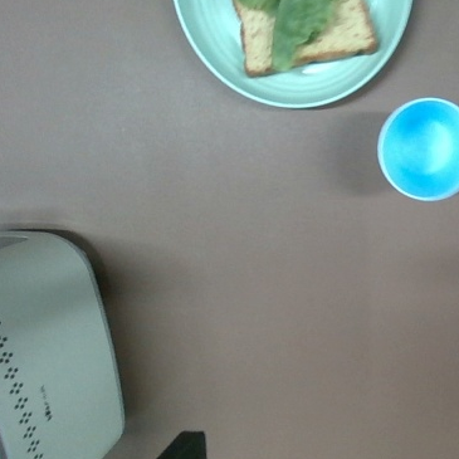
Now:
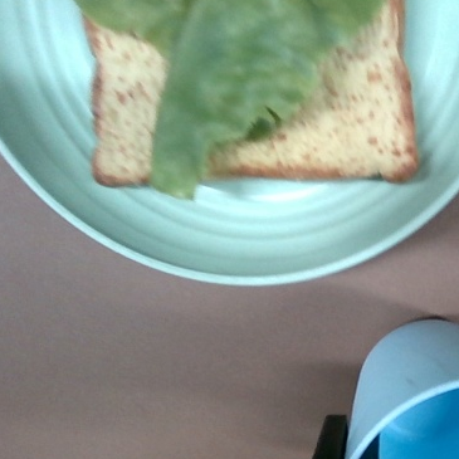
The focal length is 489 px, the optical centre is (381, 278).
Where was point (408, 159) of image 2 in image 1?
[372, 40]
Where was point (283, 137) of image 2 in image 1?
[320, 40]
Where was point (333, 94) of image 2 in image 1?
[337, 19]
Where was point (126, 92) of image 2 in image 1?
[254, 33]
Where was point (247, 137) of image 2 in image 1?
[307, 42]
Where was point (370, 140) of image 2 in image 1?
[355, 35]
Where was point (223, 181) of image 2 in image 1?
[297, 66]
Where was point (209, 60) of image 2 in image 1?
[290, 12]
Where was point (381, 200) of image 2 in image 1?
[364, 63]
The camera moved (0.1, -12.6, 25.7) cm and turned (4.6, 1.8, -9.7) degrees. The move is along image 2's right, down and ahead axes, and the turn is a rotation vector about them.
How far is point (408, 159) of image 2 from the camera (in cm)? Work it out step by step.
Match in image 1: (372, 40)
Lens distortion: small
Corrected for the turn = (372, 40) rotated by (-4.6, -1.8, 9.7) degrees = (393, 87)
Shift in y = 87 - 159 = -72 px
Pixels from centre = 87 - 278 = -191 px
Depth = (focal length · move down - pixels from centre · move ahead) / shift = (489 · (-12.6) - (-191) · 25.7) / (-72) = (-6161.4 - (-4908.7)) / (-72) = -1252.7 / (-72) = 17.4 cm
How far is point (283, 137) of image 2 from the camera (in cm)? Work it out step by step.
Match in image 1: (320, 40)
Lens distortion: small
Corrected for the turn = (320, 40) rotated by (-4.6, -1.8, 9.7) degrees = (343, 78)
Shift in x = 343 - 283 = 60 px
Pixels from centre = 343 - 381 = -38 px
Depth = (focal length · move right - pixels from centre · move ahead) / shift = (489 · 0.1 - (-38) · 25.7) / 60 = (48.9 - (-976.6)) / 60 = 1025.5 / 60 = 17.1 cm
